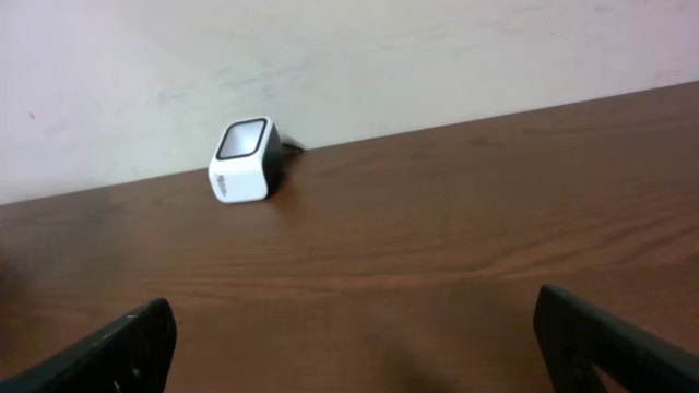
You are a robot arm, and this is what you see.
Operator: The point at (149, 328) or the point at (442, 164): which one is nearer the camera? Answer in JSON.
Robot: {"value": "point at (149, 328)"}
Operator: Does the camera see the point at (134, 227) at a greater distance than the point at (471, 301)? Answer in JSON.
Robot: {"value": true}
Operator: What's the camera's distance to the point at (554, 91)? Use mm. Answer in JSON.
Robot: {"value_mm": 532}
